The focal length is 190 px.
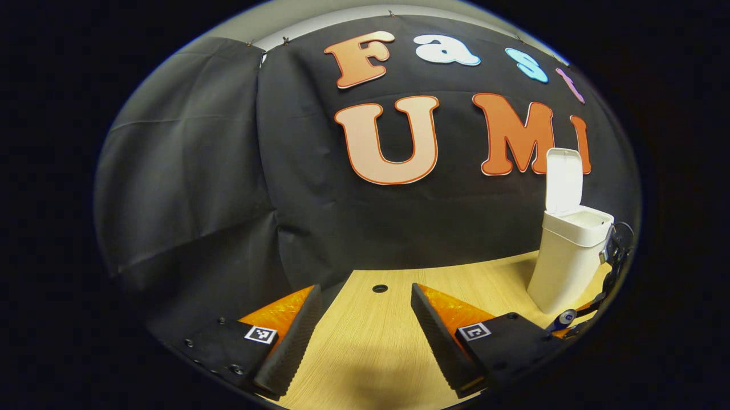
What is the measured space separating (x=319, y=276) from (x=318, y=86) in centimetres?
82.0

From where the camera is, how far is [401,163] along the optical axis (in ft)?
1.768

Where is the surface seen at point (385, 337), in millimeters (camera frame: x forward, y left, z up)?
(388, -57, -411)

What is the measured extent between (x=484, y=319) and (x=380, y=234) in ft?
1.937

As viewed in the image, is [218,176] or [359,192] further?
[359,192]

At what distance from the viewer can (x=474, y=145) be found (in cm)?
45.1

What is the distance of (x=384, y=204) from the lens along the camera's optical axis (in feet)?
1.999

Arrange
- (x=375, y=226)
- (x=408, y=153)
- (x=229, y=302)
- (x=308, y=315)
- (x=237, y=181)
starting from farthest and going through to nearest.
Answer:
(x=375, y=226) → (x=408, y=153) → (x=237, y=181) → (x=229, y=302) → (x=308, y=315)

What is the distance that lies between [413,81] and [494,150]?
351mm

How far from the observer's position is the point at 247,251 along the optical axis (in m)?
0.416

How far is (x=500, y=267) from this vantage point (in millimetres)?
540

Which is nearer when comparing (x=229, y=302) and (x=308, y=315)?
(x=308, y=315)

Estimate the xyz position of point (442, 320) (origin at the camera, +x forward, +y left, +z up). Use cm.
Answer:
(7.9, -4.5, -7.3)

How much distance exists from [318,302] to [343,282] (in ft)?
2.164

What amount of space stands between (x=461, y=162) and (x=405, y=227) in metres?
0.312

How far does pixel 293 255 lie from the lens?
572mm

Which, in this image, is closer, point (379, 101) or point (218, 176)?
point (218, 176)

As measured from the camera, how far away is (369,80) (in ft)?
1.528

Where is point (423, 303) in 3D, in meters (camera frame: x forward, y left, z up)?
(0.104, -0.040, -0.074)

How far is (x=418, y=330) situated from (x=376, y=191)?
516 millimetres

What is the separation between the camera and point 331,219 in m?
0.645

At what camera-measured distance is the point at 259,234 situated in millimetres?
471

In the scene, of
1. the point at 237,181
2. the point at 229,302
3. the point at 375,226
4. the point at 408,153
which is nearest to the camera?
the point at 229,302
